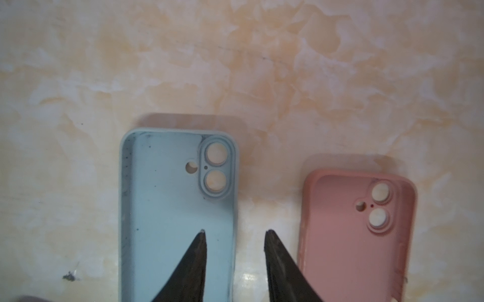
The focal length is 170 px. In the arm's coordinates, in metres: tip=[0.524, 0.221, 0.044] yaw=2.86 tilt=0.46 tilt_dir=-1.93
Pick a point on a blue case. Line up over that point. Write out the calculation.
Blue case: pixel (168, 209)
Spot straight below the gripper: (231, 218)
Offset right in the picture: about -0.044 m
Offset up in the picture: about 0.008 m
Picture right, in the arm's axes = (cos(yaw), sin(yaw)) = (cos(2.86), sin(2.86)) = (-0.961, 0.278)
Picture up, in the arm's axes = (-sin(yaw), cos(yaw)) = (-0.278, -0.961)
Move = offset right * picture right + offset up * picture up = -0.044 * (-0.961, 0.278) + 0.008 * (-0.278, -0.961) = (0.040, -0.020) m
New position = tip + move = (0.524, 0.221) + (0.040, -0.020) = (0.564, 0.201) m
Distance to move = sqrt(0.040^2 + (-0.020)^2) = 0.045 m
Already lined up (within 0.02 m)? 0.045 >= 0.02, so no
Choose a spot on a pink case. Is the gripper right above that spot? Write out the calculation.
Pink case: pixel (340, 229)
Spot straight below the gripper: (231, 218)
Offset right in the picture: about 0.080 m
Offset up in the picture: about -0.009 m
Picture right, in the arm's axes = (cos(yaw), sin(yaw)) = (cos(2.86), sin(2.86)) = (-0.961, 0.278)
Picture up, in the arm's axes = (-sin(yaw), cos(yaw)) = (-0.278, -0.961)
Move = offset right * picture right + offset up * picture up = 0.080 * (-0.961, 0.278) + (-0.009) * (-0.278, -0.961) = (-0.074, 0.031) m
New position = tip + move = (0.524, 0.221) + (-0.074, 0.031) = (0.450, 0.252) m
Distance to move = sqrt((-0.074)^2 + 0.031^2) = 0.080 m
Lined up (within 0.02 m)? 0.080 >= 0.02, so no
